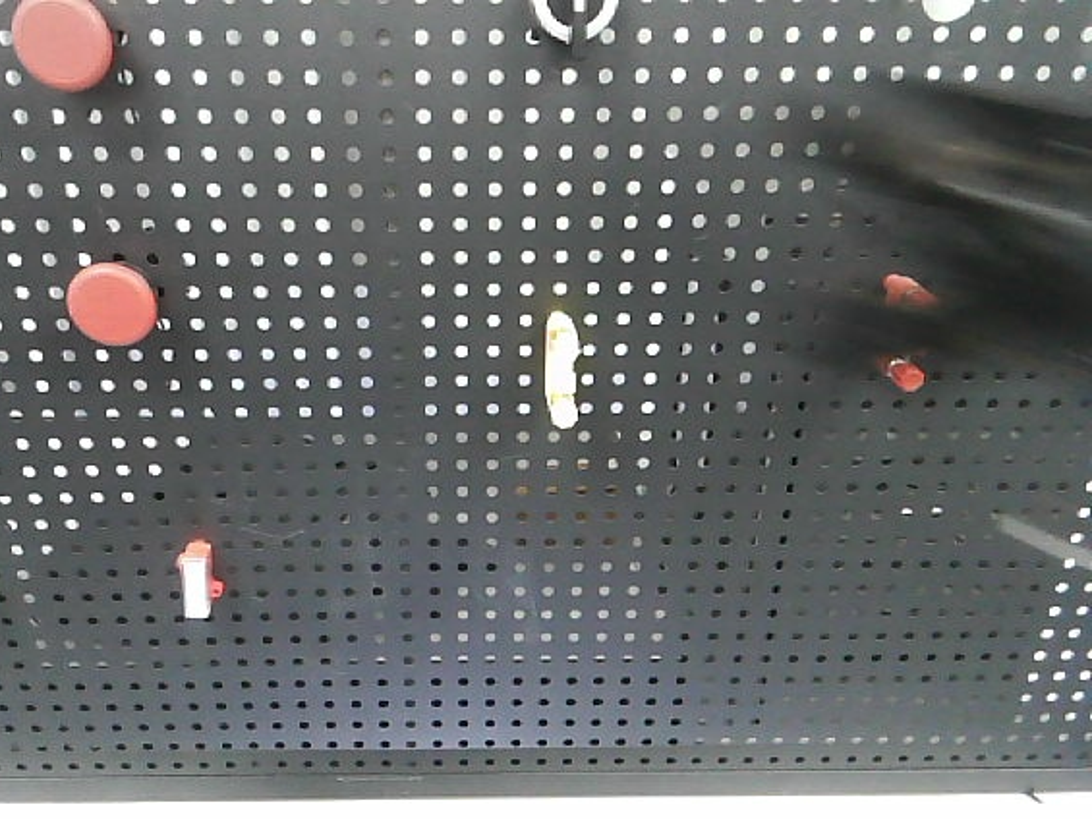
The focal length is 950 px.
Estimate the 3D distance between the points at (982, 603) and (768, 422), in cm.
17.6
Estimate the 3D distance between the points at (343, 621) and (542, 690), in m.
0.124
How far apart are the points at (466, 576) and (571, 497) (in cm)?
7.4
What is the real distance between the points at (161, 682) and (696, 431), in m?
0.338
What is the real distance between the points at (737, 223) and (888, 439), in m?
0.146
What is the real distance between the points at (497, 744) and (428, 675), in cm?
7.1
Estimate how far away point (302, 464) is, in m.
0.494
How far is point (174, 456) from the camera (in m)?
0.488
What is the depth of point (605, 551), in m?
0.517
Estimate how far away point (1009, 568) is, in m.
0.525
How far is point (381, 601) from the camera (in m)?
0.532
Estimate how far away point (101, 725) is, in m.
0.572
